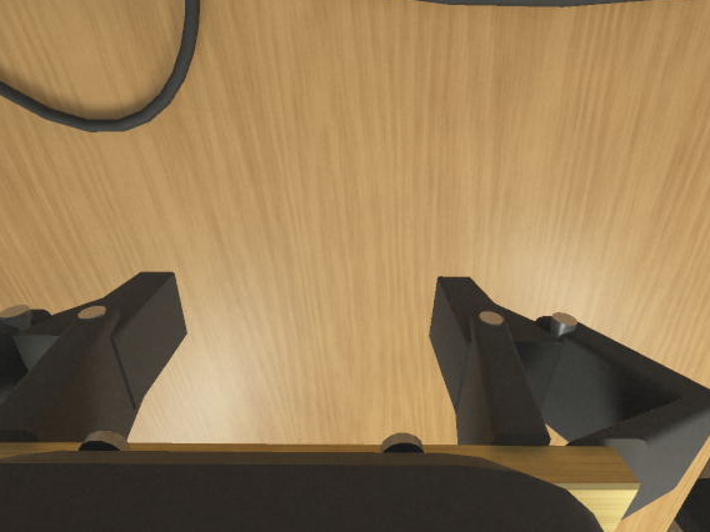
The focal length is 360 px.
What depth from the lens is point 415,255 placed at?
19.7 cm

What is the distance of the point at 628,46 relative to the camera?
151 mm

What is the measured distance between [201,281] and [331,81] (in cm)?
12.7

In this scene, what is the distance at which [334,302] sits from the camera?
0.690ft

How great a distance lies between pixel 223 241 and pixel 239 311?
46mm

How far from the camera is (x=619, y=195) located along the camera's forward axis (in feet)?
0.600

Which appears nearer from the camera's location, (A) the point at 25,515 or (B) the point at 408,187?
(A) the point at 25,515

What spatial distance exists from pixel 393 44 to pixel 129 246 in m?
0.167

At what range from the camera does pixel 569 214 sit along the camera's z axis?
7.37 inches

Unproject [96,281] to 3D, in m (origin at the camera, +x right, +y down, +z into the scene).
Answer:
(-0.146, 0.009, 0.200)

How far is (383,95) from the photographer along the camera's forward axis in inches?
6.22

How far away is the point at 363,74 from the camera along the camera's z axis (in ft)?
0.505

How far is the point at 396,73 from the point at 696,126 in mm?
145

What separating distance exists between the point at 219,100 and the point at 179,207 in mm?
58

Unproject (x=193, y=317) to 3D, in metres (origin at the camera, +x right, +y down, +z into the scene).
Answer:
(-0.097, 0.031, 0.213)

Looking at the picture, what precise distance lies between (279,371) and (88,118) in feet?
0.565

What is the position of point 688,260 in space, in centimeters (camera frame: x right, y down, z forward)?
(18.8, -0.3, 20.2)

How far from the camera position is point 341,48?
149mm

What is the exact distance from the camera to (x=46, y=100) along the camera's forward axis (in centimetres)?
15.6
